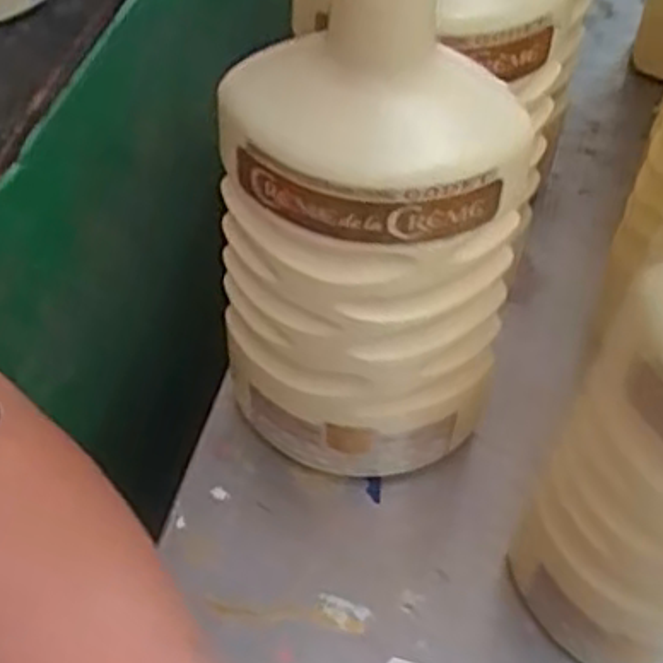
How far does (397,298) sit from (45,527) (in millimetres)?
139

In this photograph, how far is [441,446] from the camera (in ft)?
1.43

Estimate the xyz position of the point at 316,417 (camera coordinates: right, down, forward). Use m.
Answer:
(-0.006, 0.035, 0.403)

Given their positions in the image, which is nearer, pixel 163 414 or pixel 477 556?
pixel 477 556

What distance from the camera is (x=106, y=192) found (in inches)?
25.58

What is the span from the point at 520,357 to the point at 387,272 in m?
0.17

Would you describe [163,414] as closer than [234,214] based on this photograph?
No

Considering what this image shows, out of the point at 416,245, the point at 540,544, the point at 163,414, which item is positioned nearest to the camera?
the point at 416,245

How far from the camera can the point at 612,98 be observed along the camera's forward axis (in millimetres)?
580

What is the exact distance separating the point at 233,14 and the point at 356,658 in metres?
0.52

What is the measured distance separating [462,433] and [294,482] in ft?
0.26

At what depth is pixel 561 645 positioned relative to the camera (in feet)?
1.25

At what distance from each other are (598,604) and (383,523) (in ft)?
0.35

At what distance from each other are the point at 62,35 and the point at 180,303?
0.16 metres

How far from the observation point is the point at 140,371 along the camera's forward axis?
617mm

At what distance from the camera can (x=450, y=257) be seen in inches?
13.25

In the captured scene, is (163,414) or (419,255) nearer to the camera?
(419,255)

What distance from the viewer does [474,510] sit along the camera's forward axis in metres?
0.43

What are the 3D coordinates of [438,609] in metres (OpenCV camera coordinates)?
(0.044, 0.114, 0.398)

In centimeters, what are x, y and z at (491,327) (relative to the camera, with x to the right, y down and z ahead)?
(6.4, -0.1, 39.9)

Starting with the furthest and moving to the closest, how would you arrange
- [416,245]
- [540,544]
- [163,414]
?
1. [163,414]
2. [540,544]
3. [416,245]

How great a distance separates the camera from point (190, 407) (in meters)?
0.62

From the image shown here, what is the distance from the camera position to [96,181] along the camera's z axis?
25.71 inches
